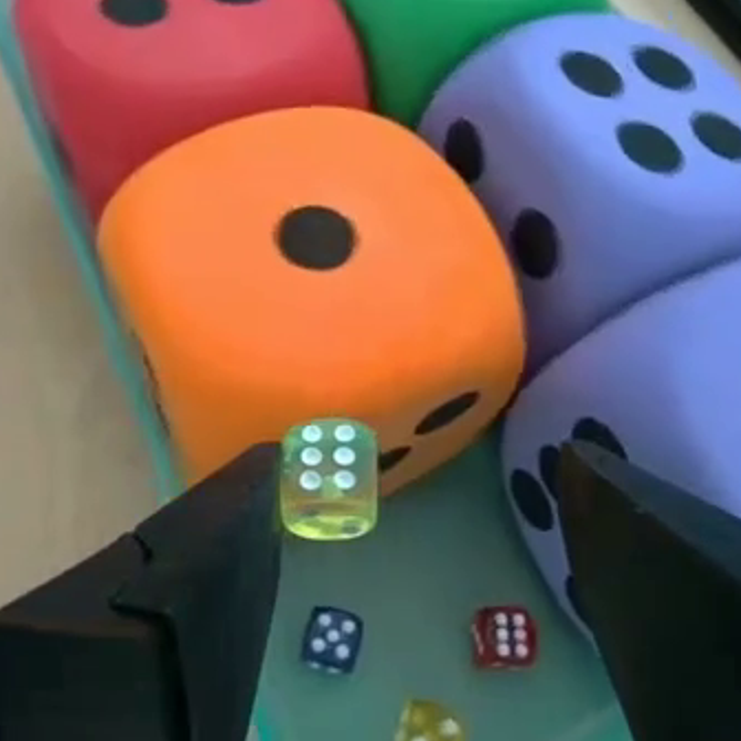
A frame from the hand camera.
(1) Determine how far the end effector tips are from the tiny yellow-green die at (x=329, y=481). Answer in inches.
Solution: My estimate: 0.5 in.
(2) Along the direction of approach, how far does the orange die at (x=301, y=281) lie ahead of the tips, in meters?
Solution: 0.047 m more.
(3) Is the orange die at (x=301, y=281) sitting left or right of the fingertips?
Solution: Left for the orange die at (x=301, y=281).
